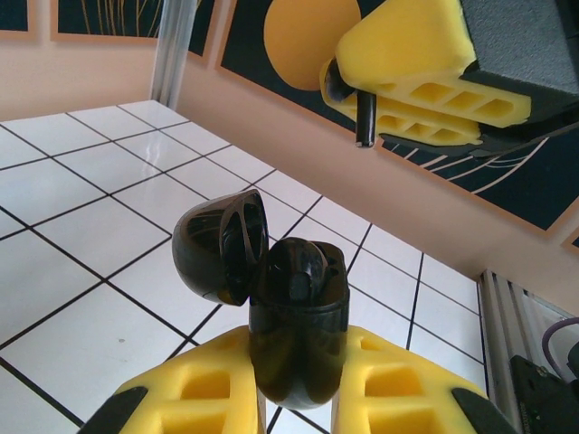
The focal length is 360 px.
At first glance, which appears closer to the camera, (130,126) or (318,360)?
(318,360)

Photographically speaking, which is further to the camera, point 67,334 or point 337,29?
point 337,29

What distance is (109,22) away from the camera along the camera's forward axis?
56.9 cm

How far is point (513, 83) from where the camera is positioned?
100mm

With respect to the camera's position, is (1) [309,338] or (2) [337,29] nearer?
(1) [309,338]

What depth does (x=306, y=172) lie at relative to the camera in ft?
2.34

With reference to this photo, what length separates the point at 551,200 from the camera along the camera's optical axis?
57.1 cm

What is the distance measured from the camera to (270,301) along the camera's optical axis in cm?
6.6

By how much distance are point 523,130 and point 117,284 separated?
34.0 centimetres

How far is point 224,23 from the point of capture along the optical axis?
0.66 meters

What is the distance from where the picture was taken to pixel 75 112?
567 mm

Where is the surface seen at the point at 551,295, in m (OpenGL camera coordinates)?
(0.466, -0.135, -0.626)

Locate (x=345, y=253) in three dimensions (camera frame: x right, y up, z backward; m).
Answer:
(0.084, -0.051, -0.527)

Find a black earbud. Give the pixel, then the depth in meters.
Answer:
(366, 116), 0.117 meters

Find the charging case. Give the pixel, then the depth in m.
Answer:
(298, 334), 0.065 m

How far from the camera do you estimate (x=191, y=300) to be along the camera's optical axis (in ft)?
1.17

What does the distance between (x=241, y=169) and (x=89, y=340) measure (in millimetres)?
386

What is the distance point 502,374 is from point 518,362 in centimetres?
4.0

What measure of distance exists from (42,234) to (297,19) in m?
0.52
